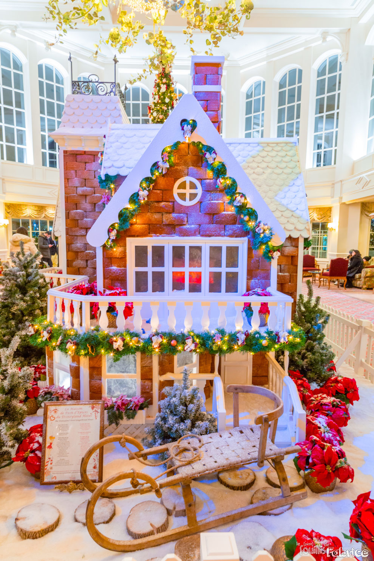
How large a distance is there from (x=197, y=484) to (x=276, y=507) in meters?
0.76

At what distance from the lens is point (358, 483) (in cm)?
309

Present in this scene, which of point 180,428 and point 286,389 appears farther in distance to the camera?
point 286,389

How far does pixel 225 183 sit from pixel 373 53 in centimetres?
1385

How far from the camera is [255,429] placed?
321 centimetres

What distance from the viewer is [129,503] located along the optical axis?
9.39 feet

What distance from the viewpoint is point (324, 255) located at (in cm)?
1700

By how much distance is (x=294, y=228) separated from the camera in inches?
201

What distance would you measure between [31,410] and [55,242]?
13.2 metres

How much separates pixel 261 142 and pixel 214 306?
3073 millimetres

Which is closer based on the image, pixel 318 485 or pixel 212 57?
pixel 318 485

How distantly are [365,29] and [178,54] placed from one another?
26.8ft

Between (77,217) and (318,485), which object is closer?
(318,485)

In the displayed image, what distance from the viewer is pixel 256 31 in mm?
13289

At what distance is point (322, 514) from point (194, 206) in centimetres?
369

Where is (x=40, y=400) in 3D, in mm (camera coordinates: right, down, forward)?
(-1846, 1511, 4160)

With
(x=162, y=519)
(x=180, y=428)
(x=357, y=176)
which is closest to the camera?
(x=162, y=519)

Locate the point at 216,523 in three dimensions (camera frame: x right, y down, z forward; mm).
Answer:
(227, 1860, 2529)

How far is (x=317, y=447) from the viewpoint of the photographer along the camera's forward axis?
3061 millimetres

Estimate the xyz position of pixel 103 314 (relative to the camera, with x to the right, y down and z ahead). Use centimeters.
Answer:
(-96, 39, 378)

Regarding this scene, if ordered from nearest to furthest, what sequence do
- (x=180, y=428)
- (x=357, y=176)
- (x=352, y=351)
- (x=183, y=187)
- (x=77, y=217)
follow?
(x=180, y=428) → (x=183, y=187) → (x=352, y=351) → (x=77, y=217) → (x=357, y=176)

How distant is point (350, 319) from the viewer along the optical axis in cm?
577

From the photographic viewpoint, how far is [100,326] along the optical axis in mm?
3787
